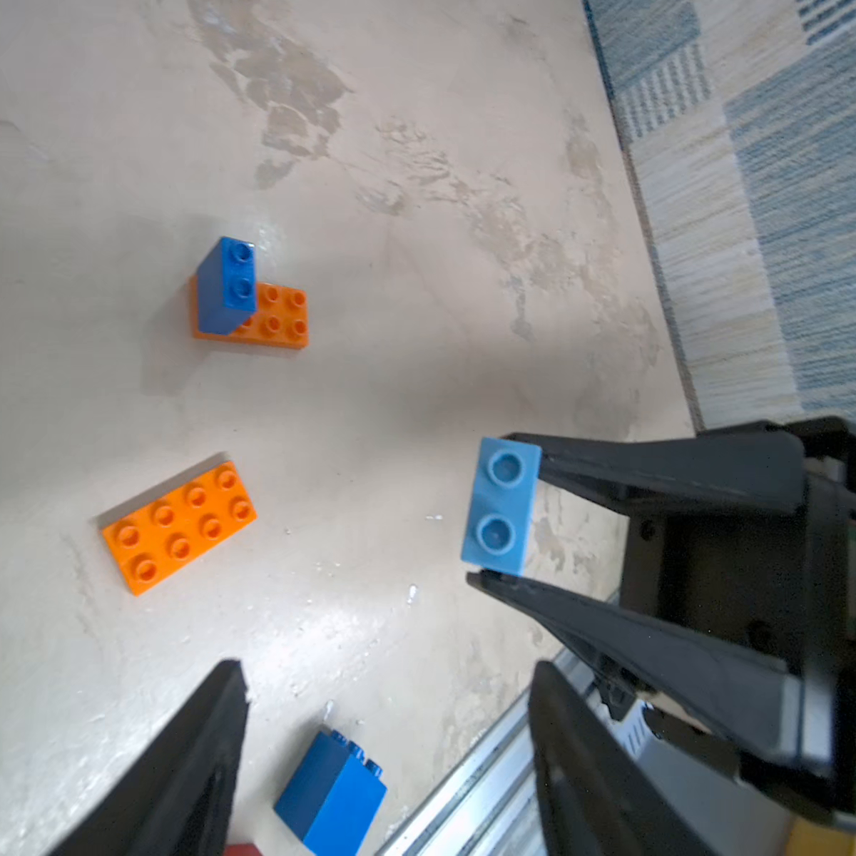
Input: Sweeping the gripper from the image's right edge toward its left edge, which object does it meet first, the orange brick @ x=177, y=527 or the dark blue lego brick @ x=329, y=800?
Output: The dark blue lego brick.
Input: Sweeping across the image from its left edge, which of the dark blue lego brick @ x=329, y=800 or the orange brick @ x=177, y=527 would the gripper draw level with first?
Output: The orange brick.
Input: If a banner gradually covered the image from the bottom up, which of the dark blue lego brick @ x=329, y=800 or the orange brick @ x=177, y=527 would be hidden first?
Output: The dark blue lego brick.
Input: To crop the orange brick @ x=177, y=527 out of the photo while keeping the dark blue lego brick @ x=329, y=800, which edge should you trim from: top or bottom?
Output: Top.
